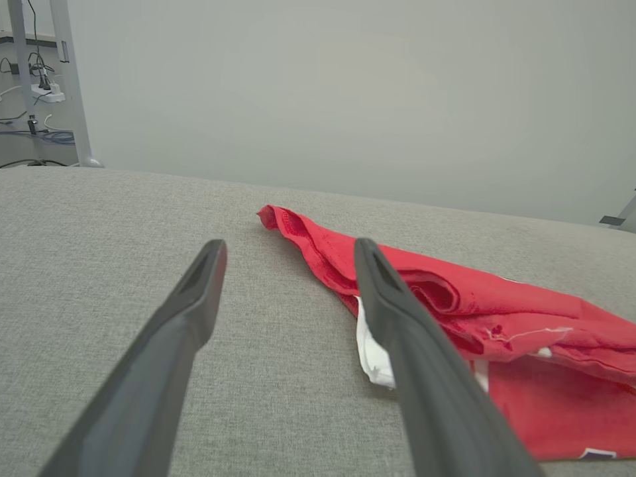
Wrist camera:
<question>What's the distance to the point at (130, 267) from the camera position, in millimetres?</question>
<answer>243 mm</answer>
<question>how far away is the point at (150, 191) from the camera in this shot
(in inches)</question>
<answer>13.7 in</answer>
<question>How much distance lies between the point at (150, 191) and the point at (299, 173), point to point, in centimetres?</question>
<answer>36.4 cm</answer>
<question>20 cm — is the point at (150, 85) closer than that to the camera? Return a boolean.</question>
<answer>false</answer>
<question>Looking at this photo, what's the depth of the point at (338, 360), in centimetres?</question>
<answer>22.5 cm</answer>
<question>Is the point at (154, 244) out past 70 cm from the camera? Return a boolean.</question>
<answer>false</answer>
